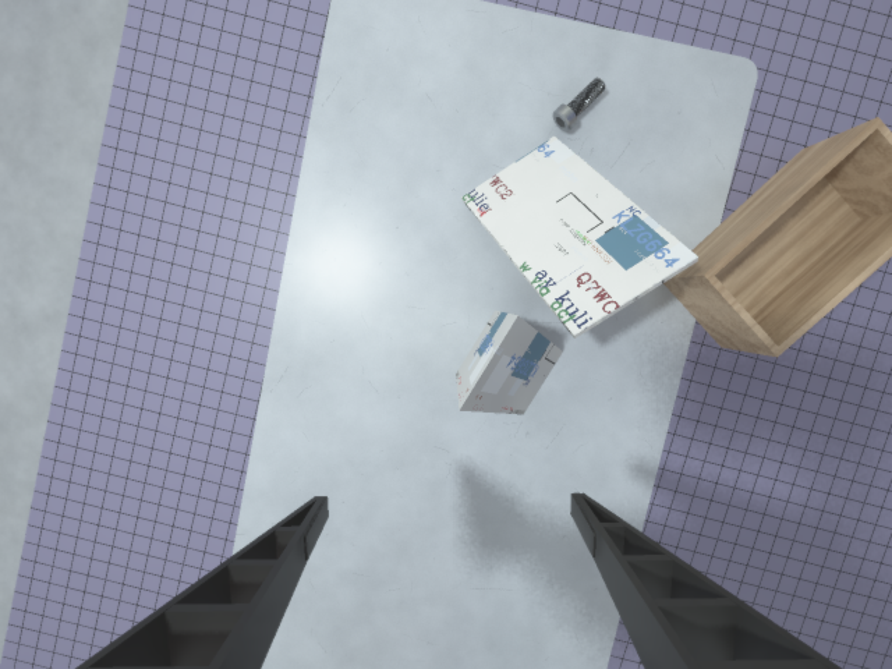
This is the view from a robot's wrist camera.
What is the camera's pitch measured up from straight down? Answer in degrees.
5 deg
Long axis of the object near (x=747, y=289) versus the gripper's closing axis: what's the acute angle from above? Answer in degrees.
43 deg
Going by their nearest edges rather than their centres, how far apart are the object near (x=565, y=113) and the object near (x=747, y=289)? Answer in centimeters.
11.1 centimeters
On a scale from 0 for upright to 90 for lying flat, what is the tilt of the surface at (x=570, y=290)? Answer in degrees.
54 deg
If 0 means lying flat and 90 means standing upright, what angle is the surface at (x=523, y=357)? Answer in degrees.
61 deg
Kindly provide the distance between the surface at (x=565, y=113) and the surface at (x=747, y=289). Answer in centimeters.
16.4 centimeters
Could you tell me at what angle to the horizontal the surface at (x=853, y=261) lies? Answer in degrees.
90 deg
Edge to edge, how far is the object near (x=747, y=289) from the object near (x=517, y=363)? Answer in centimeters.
7.9 centimeters
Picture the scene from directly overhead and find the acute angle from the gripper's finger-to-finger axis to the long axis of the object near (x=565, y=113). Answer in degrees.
43 deg
